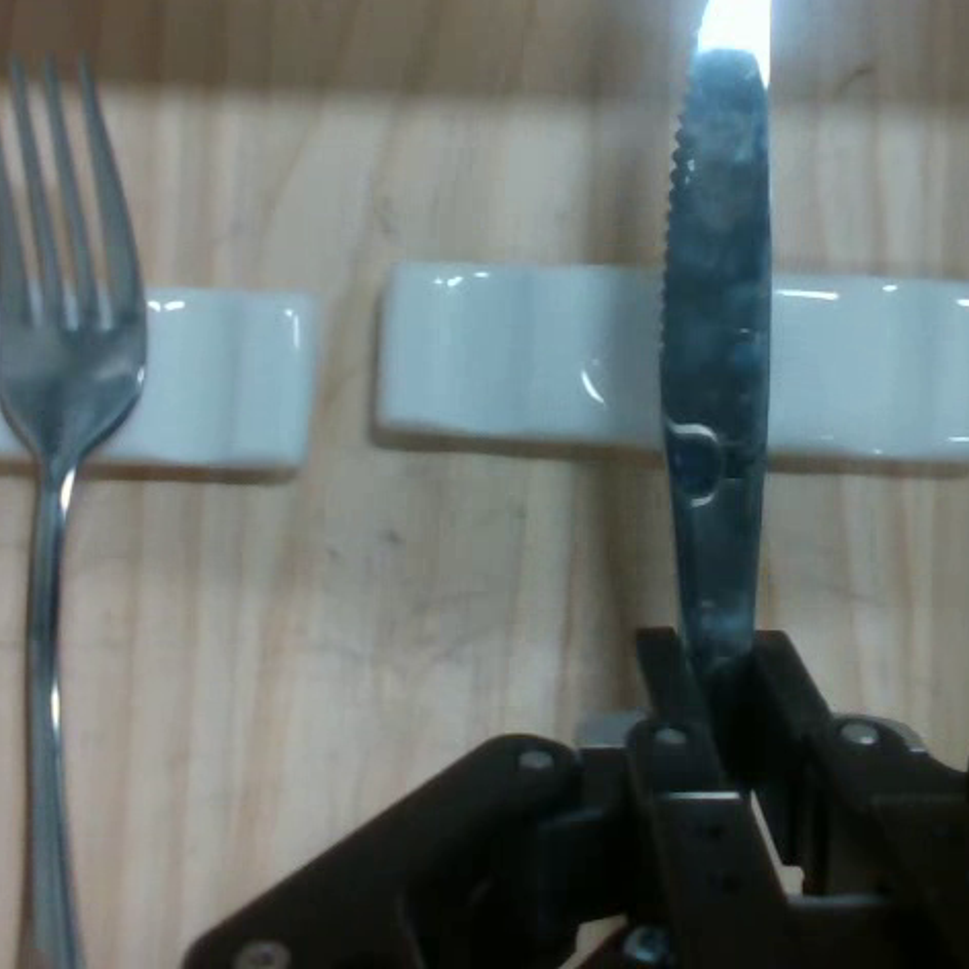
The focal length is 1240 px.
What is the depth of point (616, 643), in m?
0.24
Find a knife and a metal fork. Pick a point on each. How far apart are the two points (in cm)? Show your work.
Knife: pixel (717, 372), depth ≈ 17.8 cm
Metal fork: pixel (52, 393), depth ≈ 23.0 cm
Offset in the image plane ≈ 11.4 cm
Depth offset = 23.0 − 17.8 = 5.2 cm
Straight-line distance = √(offset in the image plane² + depth offset²) = √(11.4² + 5.2²) = 12.5 cm
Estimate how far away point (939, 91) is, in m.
0.24
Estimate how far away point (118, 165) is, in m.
0.24
